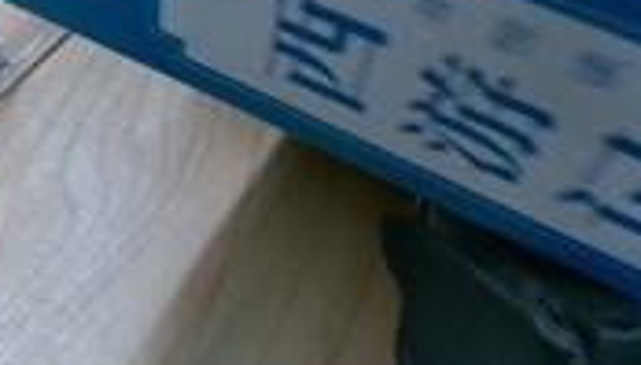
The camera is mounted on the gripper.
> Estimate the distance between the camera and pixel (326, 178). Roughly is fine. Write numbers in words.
one hundred seventy-one millimetres
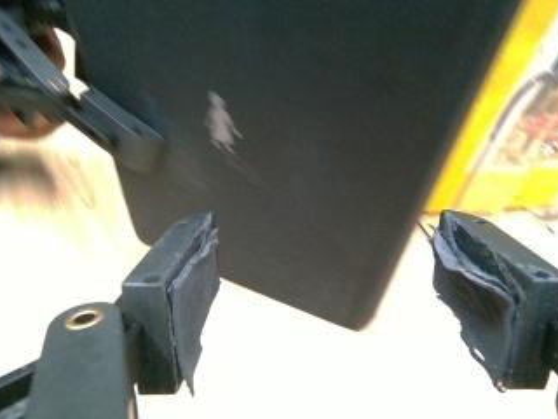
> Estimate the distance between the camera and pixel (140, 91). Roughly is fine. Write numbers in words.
one hundred sixty millimetres
